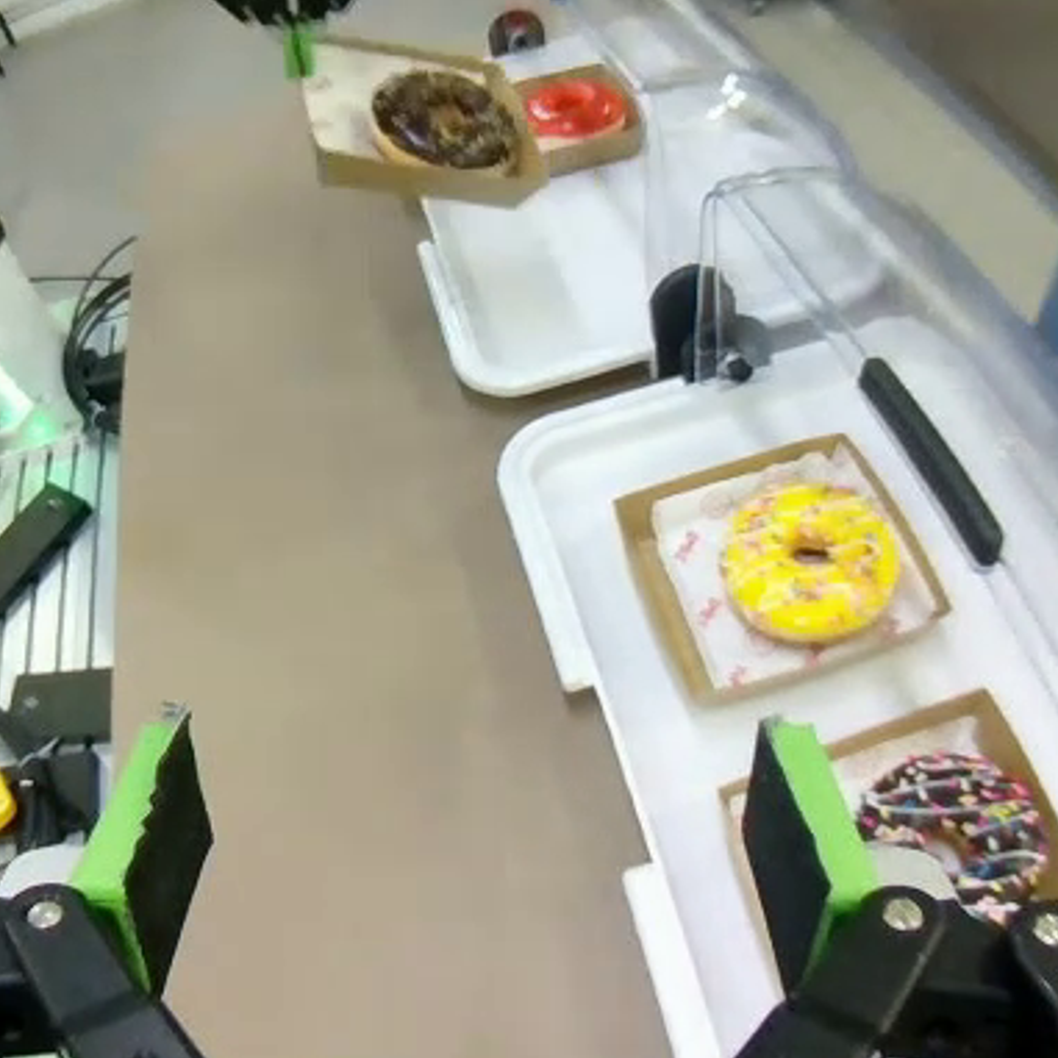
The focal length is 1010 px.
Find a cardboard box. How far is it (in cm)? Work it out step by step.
Location: (345, 65)
Edge pixels: (306, 108), (532, 136)
Span in pixels = sqrt((532 - 306)^2 + (136 - 108)^2) = 228 px
Actual span ≈ 13.7 cm
Distance from the camera = focal length * actual span / span in pixels = 1010 * 13.7 / 228 = 60.7 cm
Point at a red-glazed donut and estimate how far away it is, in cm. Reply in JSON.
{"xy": [573, 106], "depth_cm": 82.3}
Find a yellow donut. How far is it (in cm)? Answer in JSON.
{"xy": [809, 565], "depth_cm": 48.5}
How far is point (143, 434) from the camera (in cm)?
71.8
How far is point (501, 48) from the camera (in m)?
0.92
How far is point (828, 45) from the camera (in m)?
2.56
